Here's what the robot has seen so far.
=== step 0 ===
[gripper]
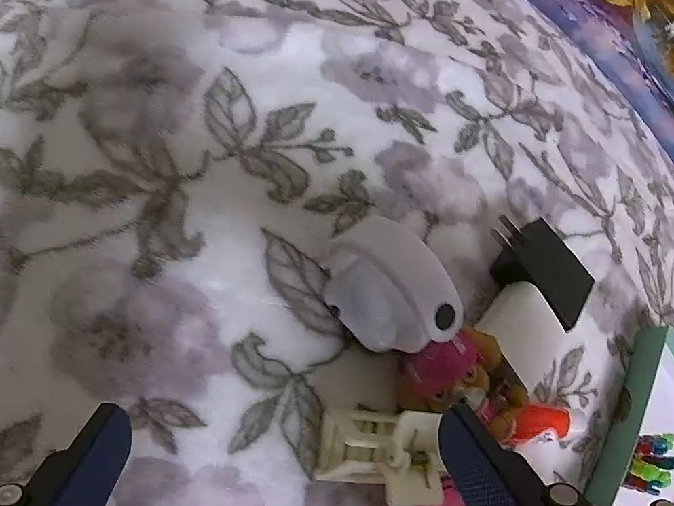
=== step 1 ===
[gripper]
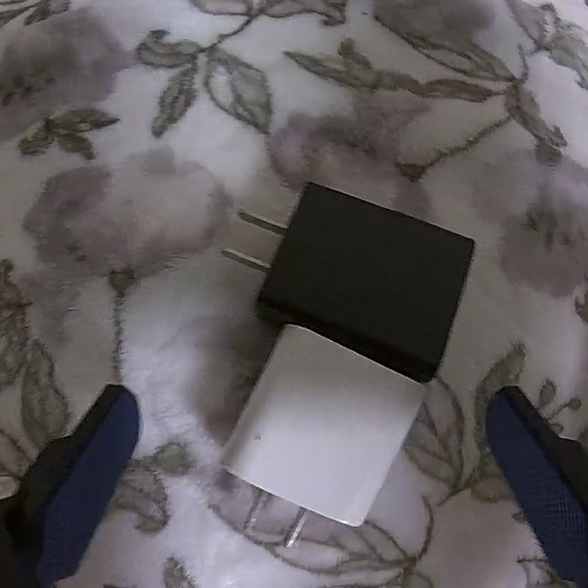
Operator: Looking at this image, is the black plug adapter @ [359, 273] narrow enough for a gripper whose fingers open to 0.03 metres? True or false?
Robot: False.
